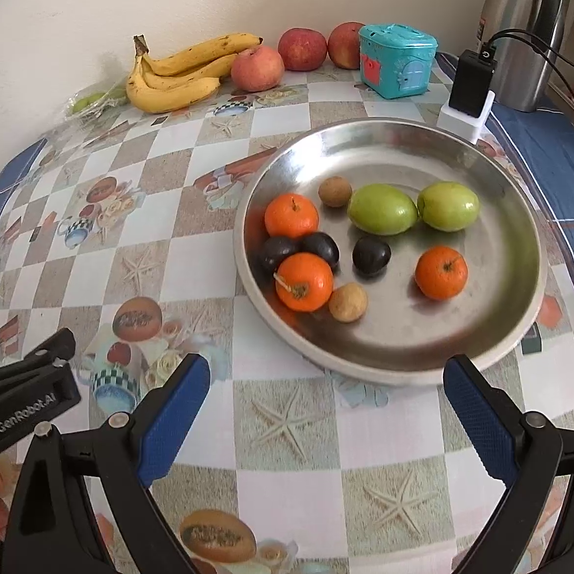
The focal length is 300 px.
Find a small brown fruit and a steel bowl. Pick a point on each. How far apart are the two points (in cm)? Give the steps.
Small brown fruit: pixel (349, 302), depth: about 18.7 cm
Steel bowl: pixel (403, 342), depth: about 19.2 cm
Gap in the image plane: about 4.6 cm
Depth gap = 19.2 - 18.7 = 0.5 cm
Total distance = sqrt(gap in the image plane^2 + depth gap^2) = sqrt(4.6^2 + 0.5^2) = 4.6 cm
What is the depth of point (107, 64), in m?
0.353
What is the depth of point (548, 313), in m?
0.191
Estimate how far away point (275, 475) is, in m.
0.155
